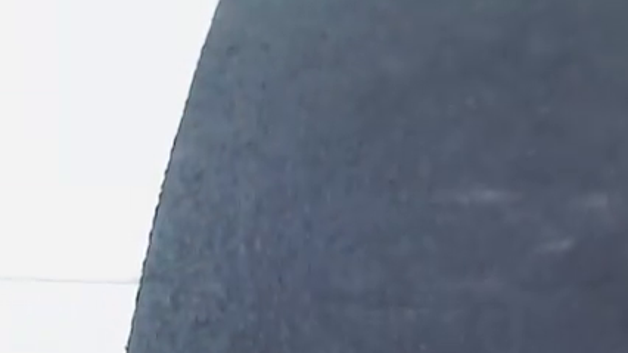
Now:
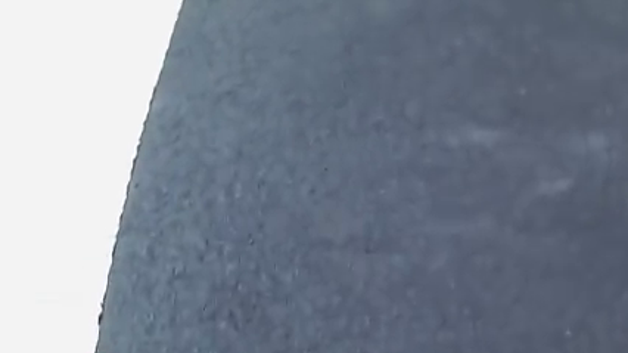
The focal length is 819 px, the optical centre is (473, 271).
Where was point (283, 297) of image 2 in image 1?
[302, 347]
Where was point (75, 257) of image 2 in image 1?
[99, 301]
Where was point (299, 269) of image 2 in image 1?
[317, 321]
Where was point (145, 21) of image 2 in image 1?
[164, 69]
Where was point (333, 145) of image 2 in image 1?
[349, 201]
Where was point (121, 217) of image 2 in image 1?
[144, 264]
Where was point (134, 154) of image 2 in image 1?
[156, 202]
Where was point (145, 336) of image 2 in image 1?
out of view
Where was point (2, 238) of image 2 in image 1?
[26, 279]
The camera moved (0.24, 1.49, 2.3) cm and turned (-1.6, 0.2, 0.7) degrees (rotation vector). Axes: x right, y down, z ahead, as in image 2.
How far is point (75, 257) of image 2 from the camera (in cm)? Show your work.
Same point in image 1: (99, 301)
Lens distortion: too large to triangulate
Estimated depth ≈ 39.0 cm
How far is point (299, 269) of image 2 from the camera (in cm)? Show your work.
Same point in image 1: (317, 321)
Lens distortion: small
With the camera's turn undone = (317, 321) rotated by (1.6, -0.2, -0.7) degrees = (315, 300)
Disparity in y = 300 − 269 = 31 px
Pixels from centre = 300 − 271 = 29 px
Depth = (focal length × move down − pixels from centre × move ahead) ÷ disparity = (819 × 1.49 − 29 × 2.3) ÷ 31 = (1220.31 − 66.7) ÷ 31 = 1153.61 ÷ 31 = 37.2 cm
